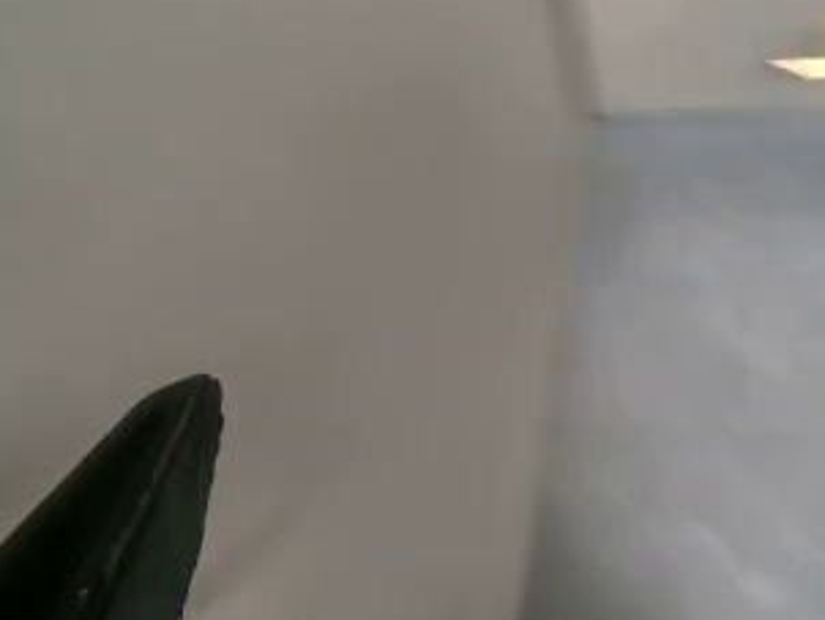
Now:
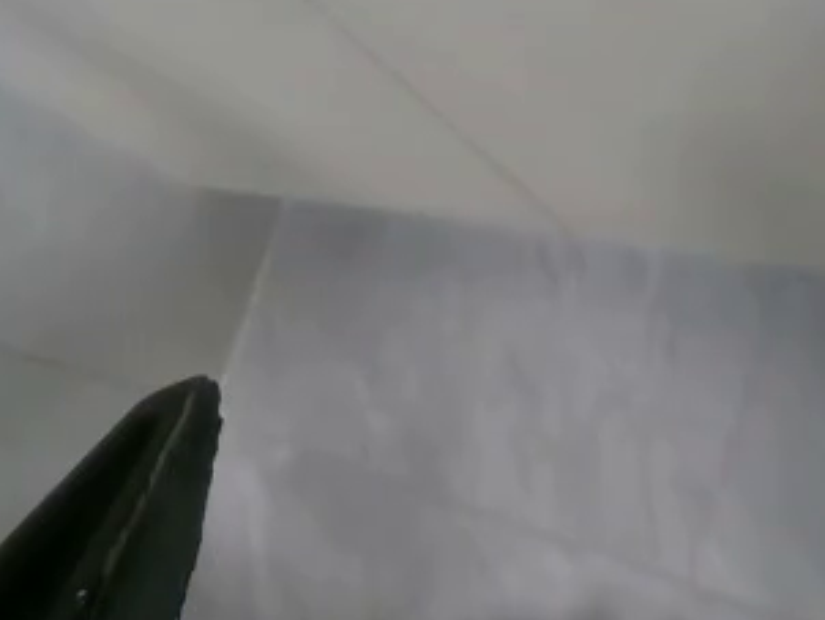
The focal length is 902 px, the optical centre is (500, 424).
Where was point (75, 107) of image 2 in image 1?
out of view
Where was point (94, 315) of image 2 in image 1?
out of view
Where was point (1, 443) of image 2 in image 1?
out of view
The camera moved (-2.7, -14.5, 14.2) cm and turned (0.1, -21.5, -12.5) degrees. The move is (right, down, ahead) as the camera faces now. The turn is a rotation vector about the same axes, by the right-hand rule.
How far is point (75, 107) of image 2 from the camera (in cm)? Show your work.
In image 1: out of view, so can't triangulate
Estimated depth ≈ 70.1 cm
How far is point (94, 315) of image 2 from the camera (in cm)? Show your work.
In image 1: out of view, so can't triangulate
Estimated depth ≈ 82.6 cm
